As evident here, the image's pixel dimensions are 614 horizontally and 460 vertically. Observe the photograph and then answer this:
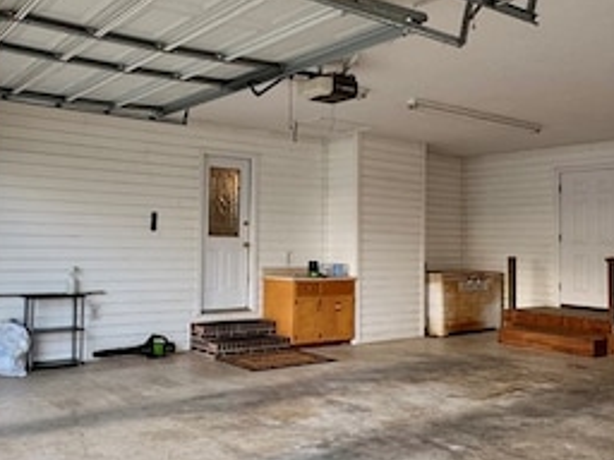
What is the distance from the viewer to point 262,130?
779 centimetres

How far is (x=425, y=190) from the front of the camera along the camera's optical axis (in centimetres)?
969

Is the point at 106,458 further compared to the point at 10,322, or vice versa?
the point at 10,322

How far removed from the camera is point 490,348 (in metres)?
8.26

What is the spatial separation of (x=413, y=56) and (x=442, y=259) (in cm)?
620

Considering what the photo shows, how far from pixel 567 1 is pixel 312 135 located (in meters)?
4.75

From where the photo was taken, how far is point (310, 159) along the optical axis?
27.8 feet

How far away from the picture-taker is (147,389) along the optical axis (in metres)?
5.28

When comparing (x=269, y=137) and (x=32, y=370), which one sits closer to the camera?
(x=32, y=370)

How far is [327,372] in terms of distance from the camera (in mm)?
6345

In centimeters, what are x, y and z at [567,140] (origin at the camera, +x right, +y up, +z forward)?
(348, 127, 898)

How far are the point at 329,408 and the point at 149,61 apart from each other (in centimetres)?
305

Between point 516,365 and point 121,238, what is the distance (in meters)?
4.65

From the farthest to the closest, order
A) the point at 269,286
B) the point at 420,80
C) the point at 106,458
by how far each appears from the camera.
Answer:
the point at 269,286 → the point at 420,80 → the point at 106,458

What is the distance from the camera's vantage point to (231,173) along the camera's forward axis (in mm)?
7708

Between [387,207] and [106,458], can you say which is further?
[387,207]

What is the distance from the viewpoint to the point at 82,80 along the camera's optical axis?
15.4 feet

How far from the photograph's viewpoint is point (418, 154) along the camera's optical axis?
9072mm

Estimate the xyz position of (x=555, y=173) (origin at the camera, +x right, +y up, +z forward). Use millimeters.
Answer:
(3617, 873, 9775)

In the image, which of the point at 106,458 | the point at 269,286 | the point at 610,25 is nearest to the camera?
the point at 106,458

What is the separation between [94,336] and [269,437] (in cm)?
314

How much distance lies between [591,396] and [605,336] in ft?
8.08

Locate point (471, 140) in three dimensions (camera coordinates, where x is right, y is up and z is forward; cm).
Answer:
(222, 129, 897)
